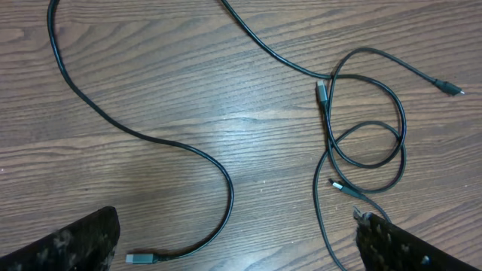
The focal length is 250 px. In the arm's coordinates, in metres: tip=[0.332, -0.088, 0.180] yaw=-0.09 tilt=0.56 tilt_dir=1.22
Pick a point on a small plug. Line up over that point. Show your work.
Small plug: at (446, 86)
Spot straight below the gripper: (213, 178)
Error right in the picture ~ 0.314 m
Error up in the picture ~ 0.127 m
Picture right, in the arm's axes = (cos(yaw), sin(yaw)) = (cos(-0.09), sin(-0.09)) = (0.996, -0.090)
Picture up, in the arm's axes = (-sin(yaw), cos(yaw)) = (0.090, 0.996)
Move = error right * picture right + error up * picture up = 0.314 * (0.996, -0.090) + 0.127 * (0.090, 0.996) = (0.324, 0.098) m
Goal = tip + move = (0.332, -0.088) + (0.324, 0.098) = (0.656, 0.010) m
Distance to move = sqrt(0.324**2 + 0.098**2) = 0.338 m
Lined up before moving (within 0.02 m)? 0.338 >= 0.02, so no
